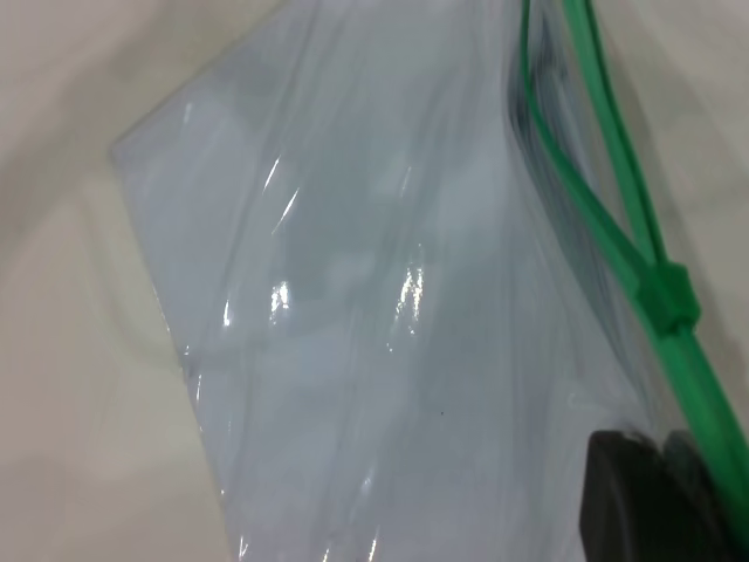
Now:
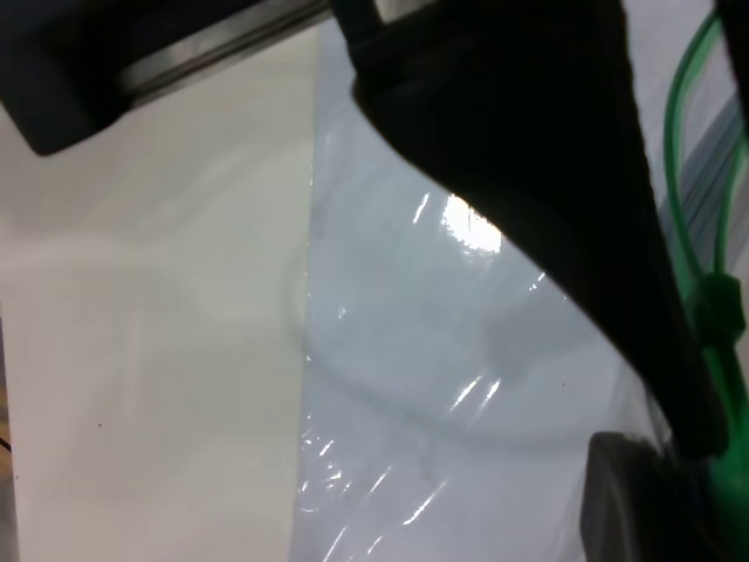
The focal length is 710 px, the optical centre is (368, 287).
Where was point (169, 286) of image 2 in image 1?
[58, 468]
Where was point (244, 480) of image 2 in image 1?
out of view
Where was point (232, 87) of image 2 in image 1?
[62, 257]
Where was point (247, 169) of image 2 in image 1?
[97, 330]
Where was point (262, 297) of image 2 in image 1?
[145, 449]
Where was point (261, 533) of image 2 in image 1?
out of view
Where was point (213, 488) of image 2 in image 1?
out of view
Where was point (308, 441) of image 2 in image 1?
out of view
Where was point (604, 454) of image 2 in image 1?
on the gripper
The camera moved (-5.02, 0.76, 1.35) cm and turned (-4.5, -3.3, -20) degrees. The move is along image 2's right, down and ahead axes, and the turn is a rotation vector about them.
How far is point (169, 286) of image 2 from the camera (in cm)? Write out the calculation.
In image 1: (58, 468)
Lens distortion: small
With the camera's turn undone = (58, 468) rotated by (4.5, 3.3, 20) degrees = (76, 302)
Shift in x = 76 - 169 = -93 px
Pixels from centre = 76 - 368 = -292 px
Depth = (focal length * move right - pixels from centre * move ahead) / shift = (710 * (-5.02) - (-292) * 1.35) / (-93) = (-3564.2 - (-394.2)) / (-93) = -3170 / (-93) = 34.1 cm
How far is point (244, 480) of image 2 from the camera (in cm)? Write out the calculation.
In image 1: out of view, so can't triangulate
Depth ~ 29.8 cm
